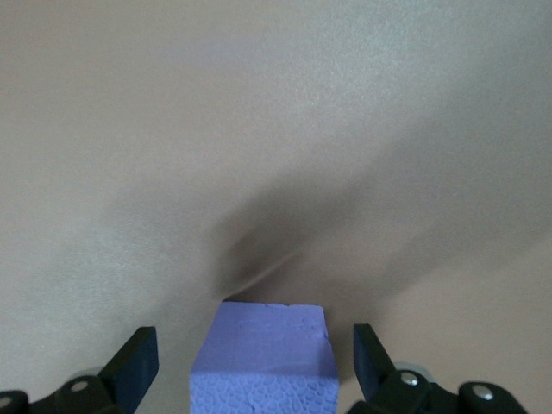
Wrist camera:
The end effector points straight at the purple block @ <265, 360> after shifting 0.2 inches right and 0.1 inches down.
